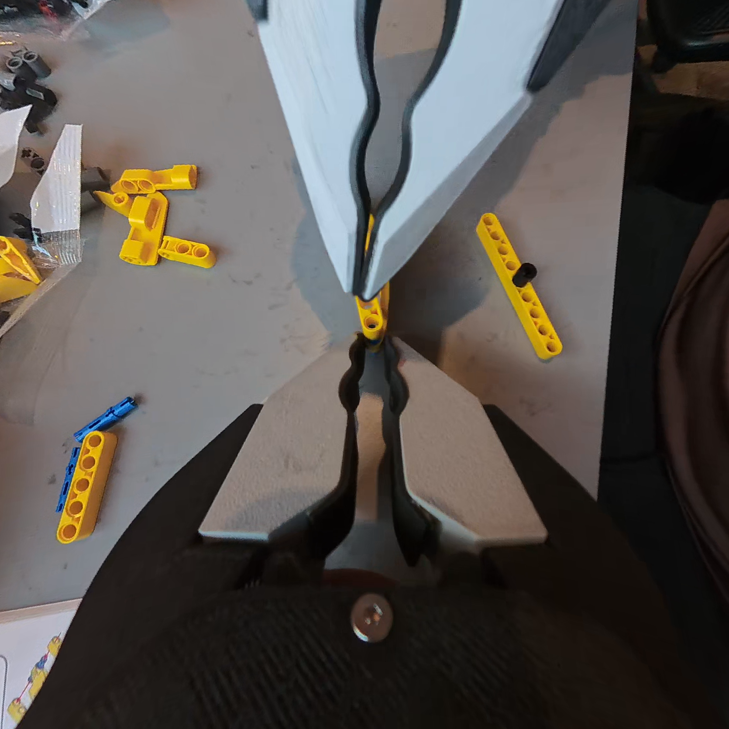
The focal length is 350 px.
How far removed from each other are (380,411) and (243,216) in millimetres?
113

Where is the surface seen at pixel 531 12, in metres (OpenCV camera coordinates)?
(0.032, -0.068, 0.068)

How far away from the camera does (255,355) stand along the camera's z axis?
0.154 m

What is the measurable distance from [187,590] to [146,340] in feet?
0.419

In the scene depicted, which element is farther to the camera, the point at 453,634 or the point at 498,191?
the point at 498,191

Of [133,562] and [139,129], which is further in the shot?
[139,129]

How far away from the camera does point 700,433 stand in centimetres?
21.5

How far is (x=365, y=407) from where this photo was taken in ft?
0.485

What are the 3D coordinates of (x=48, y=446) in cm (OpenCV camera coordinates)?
(-12.6, 3.3, 14.5)

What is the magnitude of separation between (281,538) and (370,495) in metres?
0.080

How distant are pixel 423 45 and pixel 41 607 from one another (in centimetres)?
31.2

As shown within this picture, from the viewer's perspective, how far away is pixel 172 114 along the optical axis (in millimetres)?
186

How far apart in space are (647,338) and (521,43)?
257 mm

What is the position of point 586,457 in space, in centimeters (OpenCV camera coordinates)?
(9.2, 3.9, 14.1)

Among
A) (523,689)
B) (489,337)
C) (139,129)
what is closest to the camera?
(523,689)

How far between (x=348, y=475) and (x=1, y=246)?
0.185 m

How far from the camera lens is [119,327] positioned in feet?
0.517

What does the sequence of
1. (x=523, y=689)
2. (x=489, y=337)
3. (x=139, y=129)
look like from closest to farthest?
(x=523, y=689) → (x=489, y=337) → (x=139, y=129)

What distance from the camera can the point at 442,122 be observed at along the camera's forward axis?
0.080 metres

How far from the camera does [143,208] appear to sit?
0.537ft

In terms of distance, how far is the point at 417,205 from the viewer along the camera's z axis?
3.57 inches

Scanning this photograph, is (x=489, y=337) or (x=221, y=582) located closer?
(x=221, y=582)

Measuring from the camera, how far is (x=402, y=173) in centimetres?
9.2
